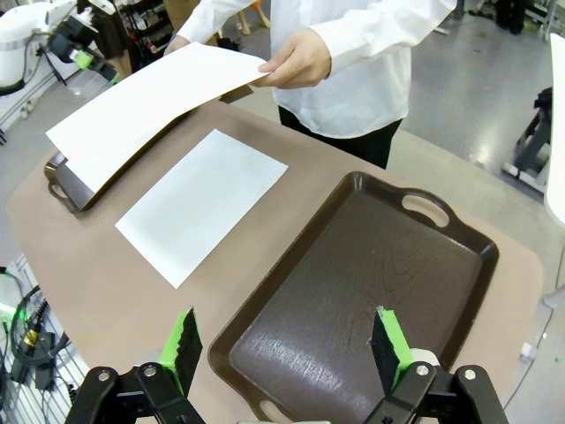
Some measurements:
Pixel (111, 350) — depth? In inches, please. about 19.1 in
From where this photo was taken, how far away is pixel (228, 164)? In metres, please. about 0.642 m
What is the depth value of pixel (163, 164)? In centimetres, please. about 69.9 cm
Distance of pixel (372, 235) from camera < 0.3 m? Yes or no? no
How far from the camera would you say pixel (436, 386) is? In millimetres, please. about 85 mm
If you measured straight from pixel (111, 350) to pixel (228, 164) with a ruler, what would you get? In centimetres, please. about 42.2 cm
